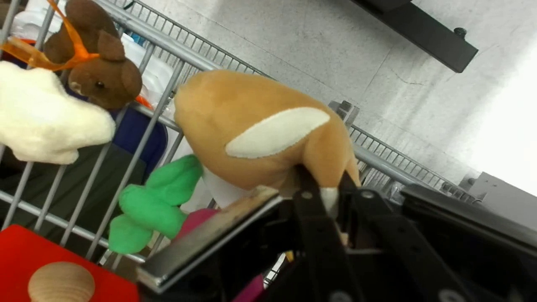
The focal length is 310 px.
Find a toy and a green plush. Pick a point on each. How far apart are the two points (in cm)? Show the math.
Toy: pixel (247, 105), depth ≈ 15.1 cm
Green plush: pixel (153, 207), depth ≈ 19.5 cm
Gap in the image plane ≈ 8.5 cm
Depth gap = 19.5 - 15.1 = 4.4 cm
Total distance = √(gap in the image plane² + depth gap²) = √(8.5² + 4.4²) = 9.6 cm
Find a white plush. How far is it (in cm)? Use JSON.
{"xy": [50, 117], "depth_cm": 17.2}
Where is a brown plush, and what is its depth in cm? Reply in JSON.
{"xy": [107, 90], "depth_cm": 16.9}
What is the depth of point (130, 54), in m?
0.59
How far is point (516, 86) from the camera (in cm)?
92.2
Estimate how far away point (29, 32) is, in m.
0.56
